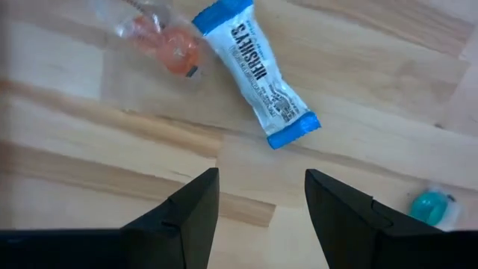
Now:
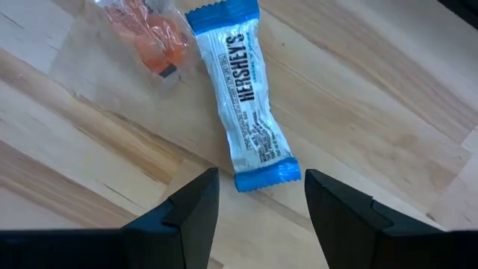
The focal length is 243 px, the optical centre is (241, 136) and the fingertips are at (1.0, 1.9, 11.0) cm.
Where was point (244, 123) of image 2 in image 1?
[265, 96]
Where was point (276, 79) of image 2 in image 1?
[280, 49]
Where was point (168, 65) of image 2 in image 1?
[190, 67]
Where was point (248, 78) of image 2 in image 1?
[257, 58]
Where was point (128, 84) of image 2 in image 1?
[163, 90]
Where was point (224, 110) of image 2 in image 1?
[246, 92]
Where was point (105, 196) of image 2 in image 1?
[171, 179]
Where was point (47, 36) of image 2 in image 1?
[88, 71]
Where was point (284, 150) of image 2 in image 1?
[301, 108]
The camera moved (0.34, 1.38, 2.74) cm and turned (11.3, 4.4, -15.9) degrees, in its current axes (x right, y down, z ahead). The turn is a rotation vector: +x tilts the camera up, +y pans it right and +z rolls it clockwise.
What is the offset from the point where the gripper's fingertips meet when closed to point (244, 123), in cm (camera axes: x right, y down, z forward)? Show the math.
Match in image 1: (265, 96)
Lens distortion: small
With the camera's turn undone = (265, 96) rotated by (-11.3, -4.4, 15.9) degrees = (250, 149)
Shift in y = 149 - 123 = 26 px
Pixels from centre = 149 - 136 = 13 px
Depth = (focal length · move down - pixels from centre · move ahead) / shift = (243 · 1.38 - 13 · 2.74) / 26 = (335.34 - 35.62) / 26 = 299.72 / 26 = 11.5 cm
Right of the camera = (x - centre x) · depth / focal length = (244 - 241) · 11.5 / 243 = 0.1 cm
Down from the camera = (y - centre y) · depth / focal length = (123 - 136) · 11.5 / 243 = -0.6 cm
Offset = (right, down, depth) - fingertips = (0.1, -0.6, 11.5) - (1.0, 1.9, 11.0) = (-0.9, -2.5, 0.5) cm
Between the fingers? no
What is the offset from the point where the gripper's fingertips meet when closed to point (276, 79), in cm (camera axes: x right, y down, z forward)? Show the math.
Match in image 1: (280, 49)
Lens distortion: small
With the camera's turn undone = (280, 49) rotated by (-11.3, -4.4, 15.9) degrees = (275, 111)
Shift in y = 111 - 79 = 32 px
Pixels from centre = 111 - 136 = -25 px
Depth = (focal length · move down - pixels from centre · move ahead) / shift = (243 · 1.38 - (-25) · 2.74) / 32 = (335.34 - (-68.5)) / 32 = 403.84 / 32 = 12.6 cm
Right of the camera = (x - centre x) · depth / focal length = (276 - 241) · 12.6 / 243 = 1.8 cm
Down from the camera = (y - centre y) · depth / focal length = (79 - 136) · 12.6 / 243 = -3.0 cm
Offset = (right, down, depth) - fingertips = (1.8, -3.0, 12.6) - (1.0, 1.9, 11.0) = (0.8, -4.9, 1.6) cm
Between the fingers? no
